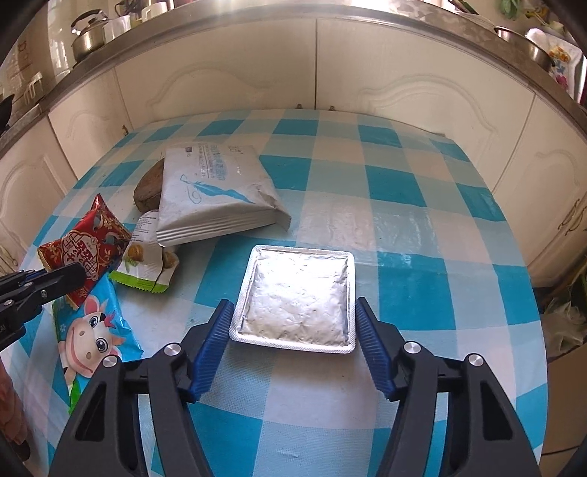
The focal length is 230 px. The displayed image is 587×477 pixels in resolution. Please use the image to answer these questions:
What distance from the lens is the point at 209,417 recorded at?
86 mm

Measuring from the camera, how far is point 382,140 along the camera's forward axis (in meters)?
0.264

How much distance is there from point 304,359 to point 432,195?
18.9cm

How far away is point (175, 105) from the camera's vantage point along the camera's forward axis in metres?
0.345

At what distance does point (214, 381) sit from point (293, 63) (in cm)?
38.4

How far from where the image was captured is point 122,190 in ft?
0.694

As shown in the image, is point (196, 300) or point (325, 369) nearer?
point (325, 369)

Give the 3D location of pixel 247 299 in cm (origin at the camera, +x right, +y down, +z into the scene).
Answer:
(-2.5, 3.2, 11.9)

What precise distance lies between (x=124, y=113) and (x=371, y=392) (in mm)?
607

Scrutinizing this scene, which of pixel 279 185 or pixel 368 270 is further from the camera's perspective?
pixel 279 185

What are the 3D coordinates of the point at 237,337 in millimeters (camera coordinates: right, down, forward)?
(-28, 49, 106)

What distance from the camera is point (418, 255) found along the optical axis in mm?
150

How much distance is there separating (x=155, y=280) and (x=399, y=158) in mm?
266

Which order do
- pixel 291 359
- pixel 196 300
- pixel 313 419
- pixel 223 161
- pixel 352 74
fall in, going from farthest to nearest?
1. pixel 352 74
2. pixel 223 161
3. pixel 196 300
4. pixel 291 359
5. pixel 313 419

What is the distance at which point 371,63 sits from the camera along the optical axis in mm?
254

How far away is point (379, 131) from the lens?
282 mm

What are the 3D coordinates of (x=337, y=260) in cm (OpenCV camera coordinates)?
(2.6, 1.3, 13.6)

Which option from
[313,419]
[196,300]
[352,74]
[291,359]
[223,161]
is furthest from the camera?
[352,74]

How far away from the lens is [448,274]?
0.138 meters

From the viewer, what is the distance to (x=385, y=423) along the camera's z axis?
0.082 meters

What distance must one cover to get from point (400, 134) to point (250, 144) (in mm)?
207

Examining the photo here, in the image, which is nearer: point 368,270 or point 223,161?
point 368,270

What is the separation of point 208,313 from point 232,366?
1.40 inches
